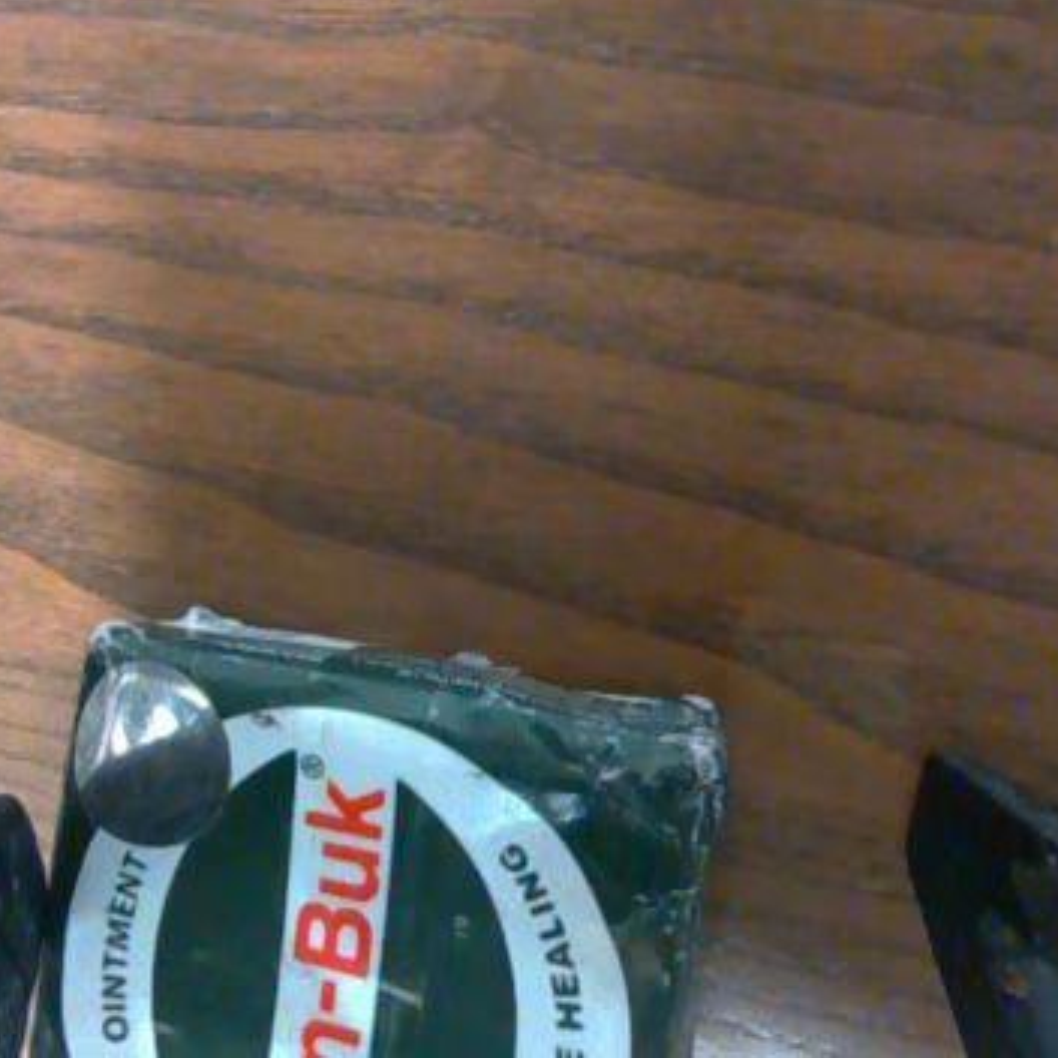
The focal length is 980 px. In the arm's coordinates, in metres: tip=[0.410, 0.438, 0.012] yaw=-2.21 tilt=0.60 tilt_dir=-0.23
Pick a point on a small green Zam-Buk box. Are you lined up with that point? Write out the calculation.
Small green Zam-Buk box: at (434, 894)
Going straight down, the gripper lands at: (451, 869)
Offset right in the picture ~ 0.001 m
Offset up in the picture ~ 0.000 m
Picture right, in the arm's axes = (cos(yaw), sin(yaw)) = (cos(-2.21), sin(-2.21)) = (-0.597, -0.803)
Picture up, in the arm's axes = (-sin(yaw), cos(yaw)) = (0.803, -0.597)
Move = offset right * picture right + offset up * picture up = 0.001 * (-0.597, -0.803) + 0.000 * (0.803, -0.597) = (-0.001, -0.001) m
New position = tip + move = (0.410, 0.438) + (-0.001, -0.001) = (0.409, 0.437) m
Length of the move = sqrt((-0.001)**2 + (-0.001)**2) = 0.001 m
Lined up (within 0.02 m)? 0.001 < 0.02, so yes
